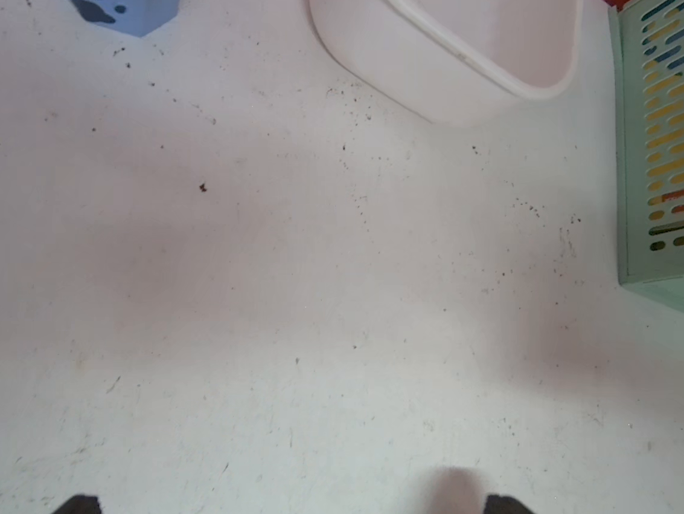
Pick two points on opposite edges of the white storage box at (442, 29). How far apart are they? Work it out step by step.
True size ≈ 15.7 cm
Endpoints: (317, 29), (578, 29)
Size in pixels = 578 − 317 = 261 px
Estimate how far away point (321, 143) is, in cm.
23.6
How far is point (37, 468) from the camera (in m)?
0.16
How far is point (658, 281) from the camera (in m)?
0.31
